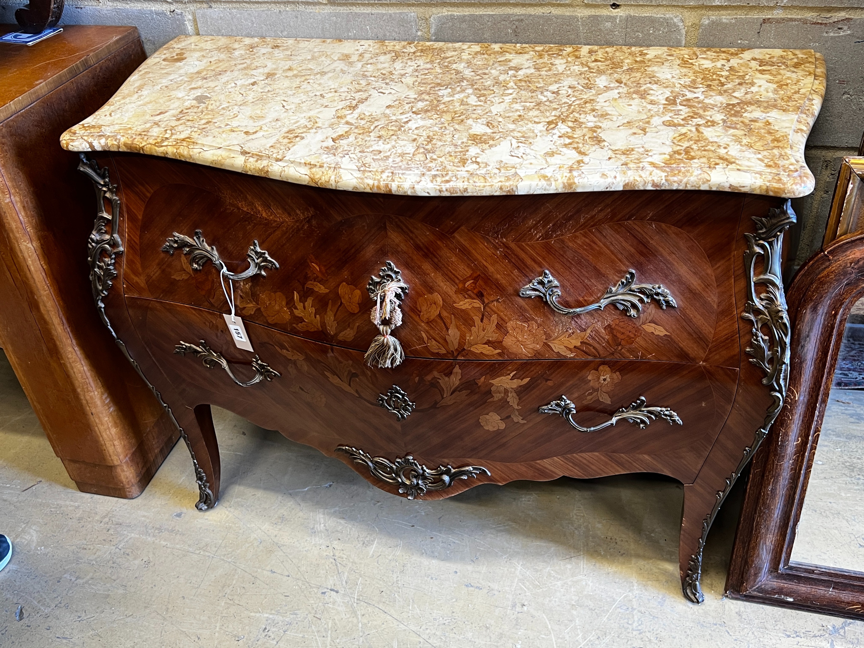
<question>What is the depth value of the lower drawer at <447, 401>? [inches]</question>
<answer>68.1</answer>
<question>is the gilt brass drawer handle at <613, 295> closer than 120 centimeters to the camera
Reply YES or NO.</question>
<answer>NO</answer>
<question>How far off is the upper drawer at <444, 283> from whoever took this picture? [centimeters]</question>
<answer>161.0</answer>
